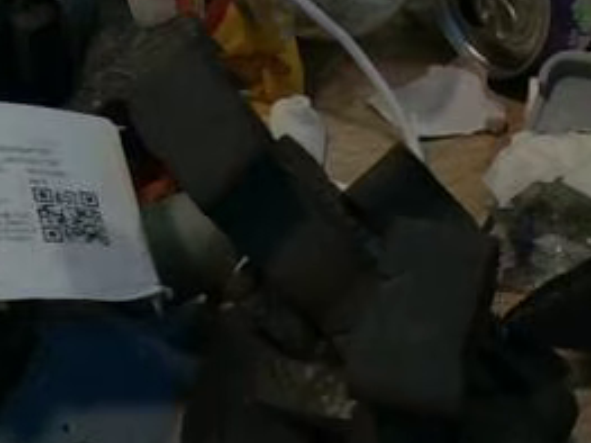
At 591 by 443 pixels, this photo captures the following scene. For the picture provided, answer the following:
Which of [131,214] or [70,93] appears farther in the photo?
[70,93]

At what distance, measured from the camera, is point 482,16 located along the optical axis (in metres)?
0.330

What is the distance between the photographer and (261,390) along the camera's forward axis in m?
0.182

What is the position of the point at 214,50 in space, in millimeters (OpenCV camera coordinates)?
(-16, -34, 186)

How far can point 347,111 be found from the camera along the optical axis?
0.337 metres

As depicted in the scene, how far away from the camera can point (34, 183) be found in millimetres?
210

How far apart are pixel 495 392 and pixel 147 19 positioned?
0.204 m

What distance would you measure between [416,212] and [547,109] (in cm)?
11.2

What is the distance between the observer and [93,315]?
0.760 feet

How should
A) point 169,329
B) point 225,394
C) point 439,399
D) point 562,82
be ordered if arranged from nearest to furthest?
point 439,399
point 225,394
point 169,329
point 562,82

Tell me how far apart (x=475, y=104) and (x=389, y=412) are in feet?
0.609

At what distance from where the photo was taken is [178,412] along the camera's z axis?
0.225 m

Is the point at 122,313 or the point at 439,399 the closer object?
the point at 439,399

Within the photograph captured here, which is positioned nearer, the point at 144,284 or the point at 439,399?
the point at 439,399

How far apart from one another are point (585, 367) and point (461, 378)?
119mm

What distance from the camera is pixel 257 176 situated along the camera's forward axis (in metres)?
0.176

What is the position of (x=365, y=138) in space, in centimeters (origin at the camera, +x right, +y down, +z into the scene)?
(2.5, -2.9, 32.3)

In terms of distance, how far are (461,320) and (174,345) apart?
0.355 ft

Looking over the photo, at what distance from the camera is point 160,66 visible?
0.186m

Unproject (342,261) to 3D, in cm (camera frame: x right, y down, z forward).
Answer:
(0.9, 0.8, 17.3)

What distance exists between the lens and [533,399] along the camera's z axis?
182mm

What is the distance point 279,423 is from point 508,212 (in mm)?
98

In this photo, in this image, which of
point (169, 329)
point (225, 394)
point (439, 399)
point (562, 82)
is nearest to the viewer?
point (439, 399)
